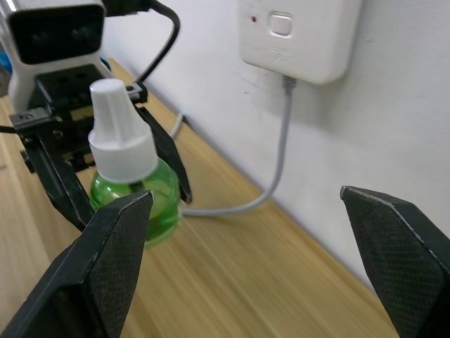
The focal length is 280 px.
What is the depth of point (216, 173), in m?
0.376
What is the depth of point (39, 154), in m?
0.151
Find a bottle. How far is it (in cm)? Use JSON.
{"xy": [130, 168], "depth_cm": 12.0}
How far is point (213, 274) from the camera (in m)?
0.286
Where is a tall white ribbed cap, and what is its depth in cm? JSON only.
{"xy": [121, 137], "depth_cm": 11.4}
